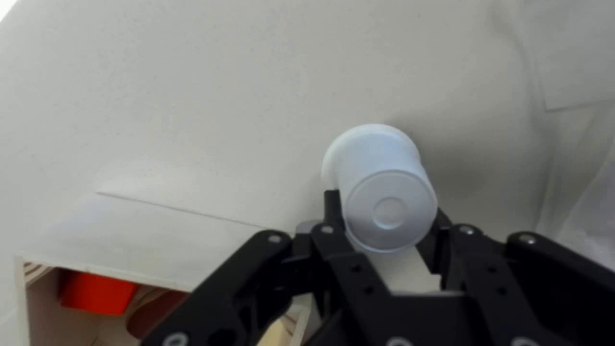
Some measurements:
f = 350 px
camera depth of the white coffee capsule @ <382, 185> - 129 mm
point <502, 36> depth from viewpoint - 173 mm
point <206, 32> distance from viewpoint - 173 mm
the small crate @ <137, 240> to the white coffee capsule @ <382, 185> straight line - 126 mm
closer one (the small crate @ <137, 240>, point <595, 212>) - the small crate @ <137, 240>
